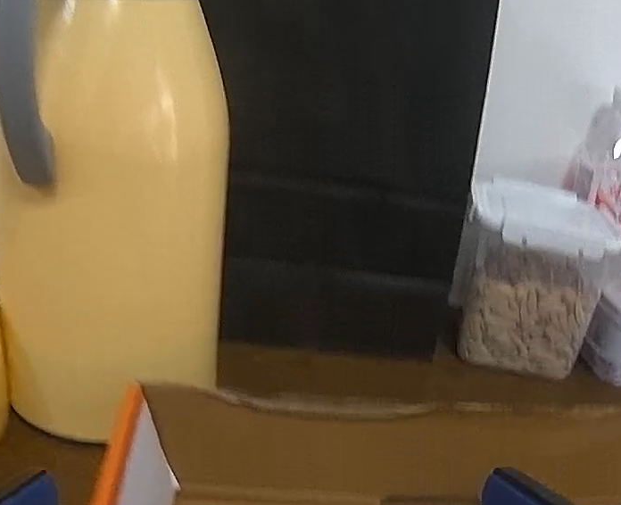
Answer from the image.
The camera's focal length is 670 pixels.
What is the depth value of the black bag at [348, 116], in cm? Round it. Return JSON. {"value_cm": 46}
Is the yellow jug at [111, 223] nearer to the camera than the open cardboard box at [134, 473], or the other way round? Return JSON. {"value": "open cardboard box"}
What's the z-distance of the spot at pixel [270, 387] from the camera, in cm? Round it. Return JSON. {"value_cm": 46}
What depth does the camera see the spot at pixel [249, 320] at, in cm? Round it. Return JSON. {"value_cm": 50}
